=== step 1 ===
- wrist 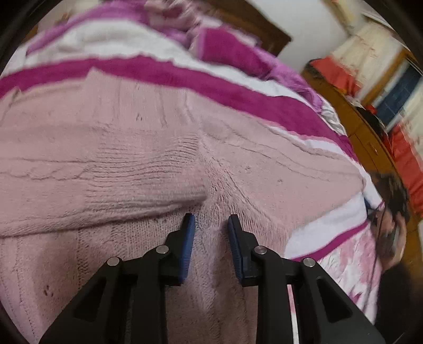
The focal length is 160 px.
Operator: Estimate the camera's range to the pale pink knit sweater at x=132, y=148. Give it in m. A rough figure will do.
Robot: 0.11 meters from the camera.
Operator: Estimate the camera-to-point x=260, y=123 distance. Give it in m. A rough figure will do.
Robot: Approximately 0.22 meters.
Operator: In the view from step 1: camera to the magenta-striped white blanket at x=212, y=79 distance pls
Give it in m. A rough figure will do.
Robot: It's roughly 0.28 meters from the lens.
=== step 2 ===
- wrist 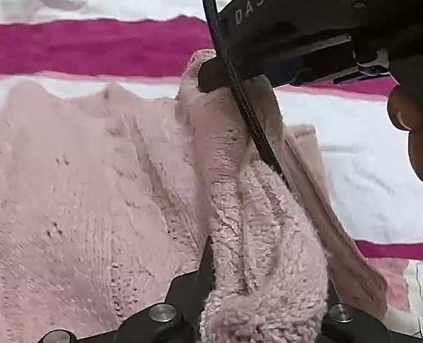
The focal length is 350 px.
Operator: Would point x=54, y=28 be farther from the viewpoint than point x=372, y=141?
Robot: Yes
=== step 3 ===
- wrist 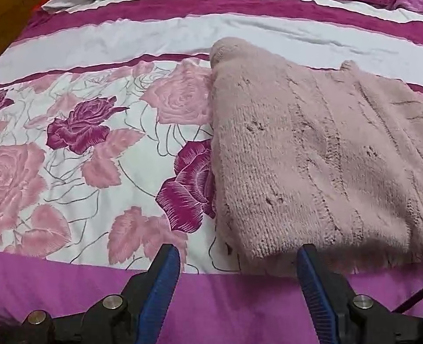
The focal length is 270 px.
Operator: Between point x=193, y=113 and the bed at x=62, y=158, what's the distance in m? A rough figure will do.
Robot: It's about 0.12 meters.
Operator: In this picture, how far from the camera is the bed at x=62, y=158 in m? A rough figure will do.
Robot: I'd estimate 0.21 meters.
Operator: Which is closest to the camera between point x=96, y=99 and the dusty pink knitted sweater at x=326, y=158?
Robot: Closer: the dusty pink knitted sweater at x=326, y=158
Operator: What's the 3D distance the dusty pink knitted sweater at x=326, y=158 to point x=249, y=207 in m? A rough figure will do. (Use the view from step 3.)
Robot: I get 0.06 meters.
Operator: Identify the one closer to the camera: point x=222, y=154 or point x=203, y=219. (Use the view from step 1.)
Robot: Point x=203, y=219, it seems.
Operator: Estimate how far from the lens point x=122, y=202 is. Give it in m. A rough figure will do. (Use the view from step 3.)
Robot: Maybe 0.19 meters.
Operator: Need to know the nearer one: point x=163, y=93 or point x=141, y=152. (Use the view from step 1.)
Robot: Point x=141, y=152, I think.
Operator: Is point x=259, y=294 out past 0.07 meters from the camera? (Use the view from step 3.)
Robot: Yes
